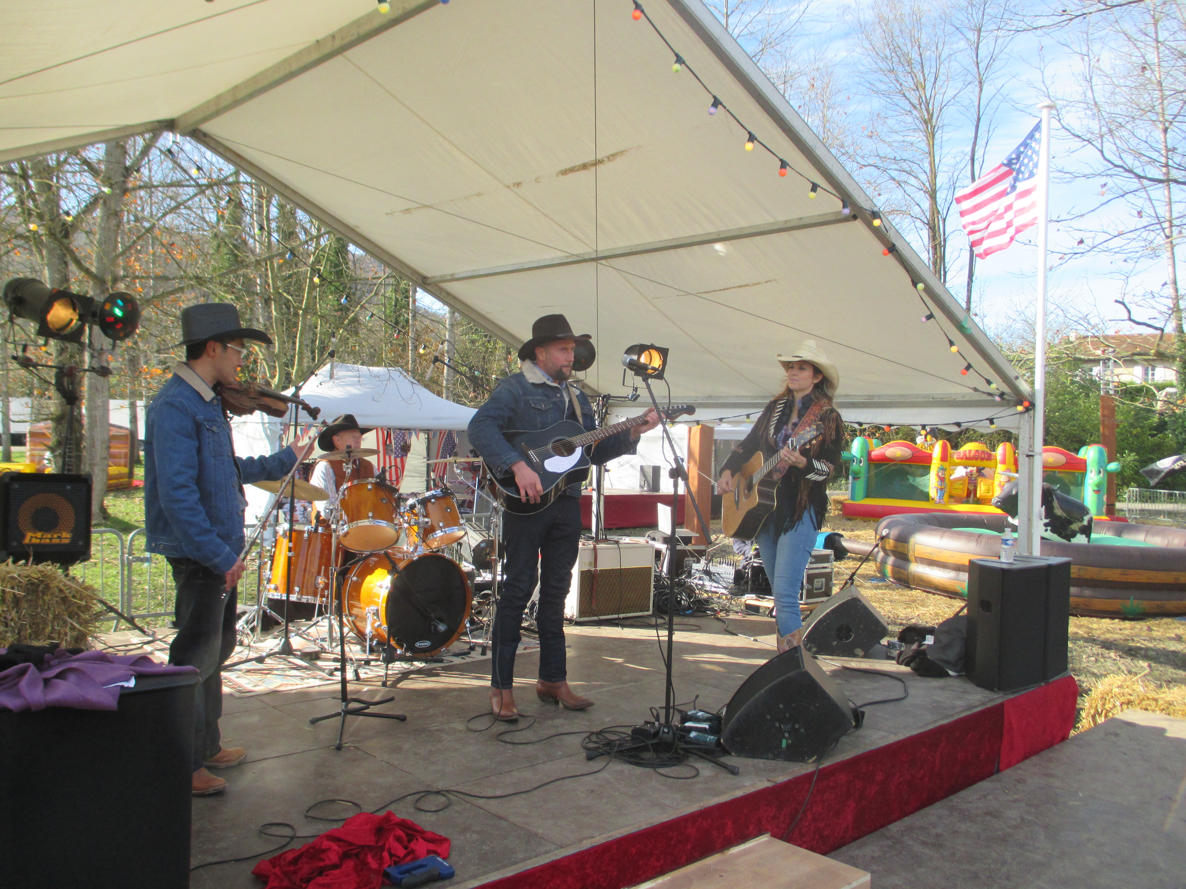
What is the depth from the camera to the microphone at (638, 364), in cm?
374.8
